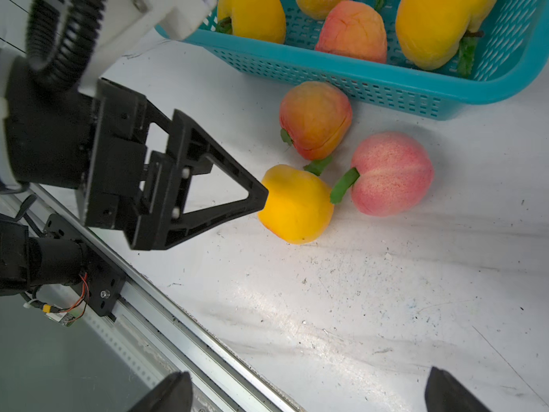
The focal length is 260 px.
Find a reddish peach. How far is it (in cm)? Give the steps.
Position in the image: (352, 35)
Endpoints: (323, 23), (386, 35)
Size in pixels = sqrt((386 - 323)^2 + (35 - 23)^2) = 64 px
Actual size: about 6.0 cm
Depth = focal length * actual size / size in pixels = 260 * 6.0 / 64 = 24.4 cm
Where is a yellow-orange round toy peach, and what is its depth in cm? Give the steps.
Position in the image: (315, 107)
Endpoints: (286, 93), (341, 140)
Size in pixels = sqrt((341 - 286)^2 + (140 - 93)^2) = 72 px
Actual size: about 7.0 cm
Depth = focal length * actual size / size in pixels = 260 * 7.0 / 72 = 25.3 cm
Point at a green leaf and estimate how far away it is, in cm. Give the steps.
Position in the image: (349, 178)
Endpoints: (331, 202), (356, 168)
Size in pixels = sqrt((356 - 331)^2 + (202 - 168)^2) = 42 px
Actual size: about 3.9 cm
Depth = focal length * actual size / size in pixels = 260 * 3.9 / 42 = 24.1 cm
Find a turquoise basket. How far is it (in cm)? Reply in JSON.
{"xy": [517, 63], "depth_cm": 16.9}
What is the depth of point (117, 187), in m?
0.137
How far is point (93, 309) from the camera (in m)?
0.388
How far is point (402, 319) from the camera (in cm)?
26.6
